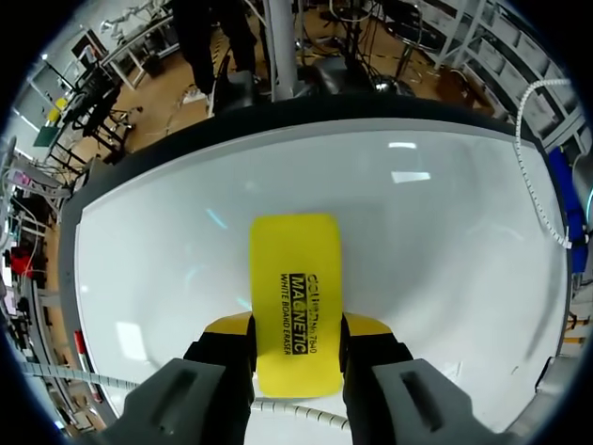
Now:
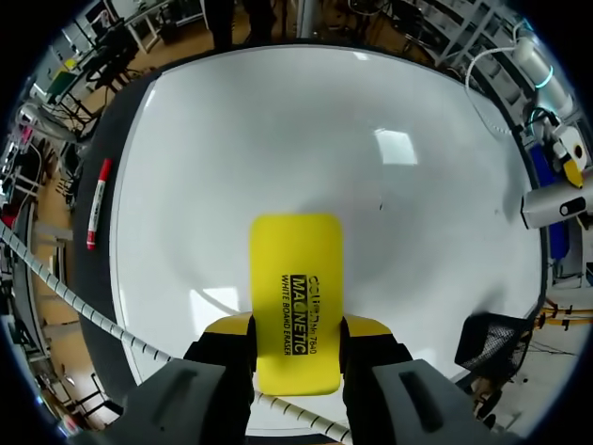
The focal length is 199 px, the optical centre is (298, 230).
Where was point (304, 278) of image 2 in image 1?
moved
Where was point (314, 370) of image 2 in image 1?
moved
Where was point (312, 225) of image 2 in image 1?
moved
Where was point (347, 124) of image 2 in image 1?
hidden
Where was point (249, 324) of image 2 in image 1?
on the gripper
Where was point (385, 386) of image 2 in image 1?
on the gripper
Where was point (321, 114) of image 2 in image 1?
hidden
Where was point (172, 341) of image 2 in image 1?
out of view
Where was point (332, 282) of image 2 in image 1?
moved
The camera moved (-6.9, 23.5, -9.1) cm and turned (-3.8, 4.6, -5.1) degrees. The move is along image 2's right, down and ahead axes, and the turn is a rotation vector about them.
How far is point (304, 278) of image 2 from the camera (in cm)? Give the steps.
Match in image 1: it moved, so can't triangulate
Estimated depth ≈ 9.2 cm
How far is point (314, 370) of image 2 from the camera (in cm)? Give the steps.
Match in image 1: it moved, so can't triangulate
Estimated depth ≈ 8.3 cm
